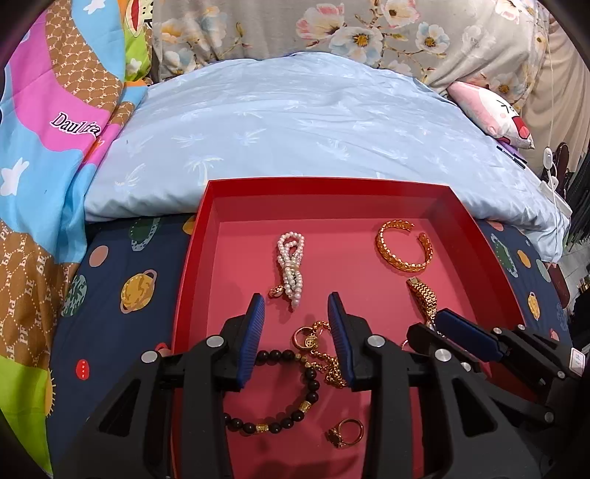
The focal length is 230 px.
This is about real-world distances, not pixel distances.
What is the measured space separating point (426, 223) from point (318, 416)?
0.220m

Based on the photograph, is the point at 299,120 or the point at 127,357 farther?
the point at 299,120

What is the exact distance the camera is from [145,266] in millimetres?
173

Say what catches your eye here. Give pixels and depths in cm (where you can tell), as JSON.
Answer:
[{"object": "red tray", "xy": [195, 235], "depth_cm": 13.9}, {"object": "gold watch", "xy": [423, 294], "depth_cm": 16.1}, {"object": "pearl strand", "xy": [291, 265]}, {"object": "colourful blanket", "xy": [44, 122]}, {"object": "pale blue pillow", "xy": [295, 122], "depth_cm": 29.2}, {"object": "pink plush", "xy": [490, 110]}]

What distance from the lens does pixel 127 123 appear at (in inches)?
11.63

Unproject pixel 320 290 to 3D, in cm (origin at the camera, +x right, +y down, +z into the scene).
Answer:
(2.0, 3.9, 17.1)

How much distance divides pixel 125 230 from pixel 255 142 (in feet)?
0.597

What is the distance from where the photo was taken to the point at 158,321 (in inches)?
5.62

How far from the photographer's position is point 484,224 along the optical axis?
0.243 meters

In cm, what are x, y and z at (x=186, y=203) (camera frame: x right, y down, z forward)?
(-10.0, -3.4, 19.1)

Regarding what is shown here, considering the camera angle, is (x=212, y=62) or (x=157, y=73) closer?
(x=157, y=73)

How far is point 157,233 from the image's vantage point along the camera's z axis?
198mm

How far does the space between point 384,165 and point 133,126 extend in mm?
396

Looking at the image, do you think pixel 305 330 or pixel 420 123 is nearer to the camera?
pixel 305 330

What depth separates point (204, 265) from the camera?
0.155 meters

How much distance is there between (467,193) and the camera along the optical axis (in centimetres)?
22.5

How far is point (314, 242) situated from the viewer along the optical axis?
0.652 feet

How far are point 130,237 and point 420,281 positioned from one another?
0.287 m
